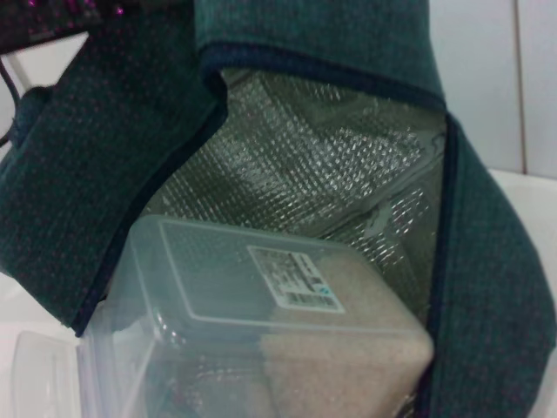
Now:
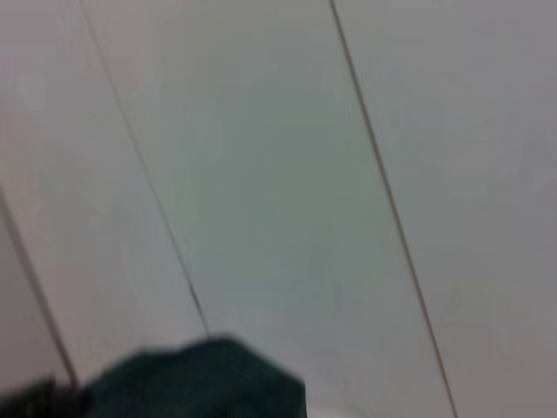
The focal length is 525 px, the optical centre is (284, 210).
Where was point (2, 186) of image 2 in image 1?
out of view
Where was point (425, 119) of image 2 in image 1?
out of view
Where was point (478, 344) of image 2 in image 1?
out of view
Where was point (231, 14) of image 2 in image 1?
out of view
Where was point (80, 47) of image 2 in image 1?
out of view
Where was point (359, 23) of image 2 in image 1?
out of view
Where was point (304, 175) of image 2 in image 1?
out of view
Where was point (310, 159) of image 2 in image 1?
out of view
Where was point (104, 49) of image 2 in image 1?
out of view
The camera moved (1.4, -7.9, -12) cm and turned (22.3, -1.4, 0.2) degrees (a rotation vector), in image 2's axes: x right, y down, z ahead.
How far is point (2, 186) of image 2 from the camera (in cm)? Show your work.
Same point in image 1: out of view, so can't triangulate
Depth ≈ 92.7 cm
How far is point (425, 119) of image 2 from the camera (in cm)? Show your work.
Same point in image 1: out of view, so can't triangulate
Depth ≈ 35.8 cm
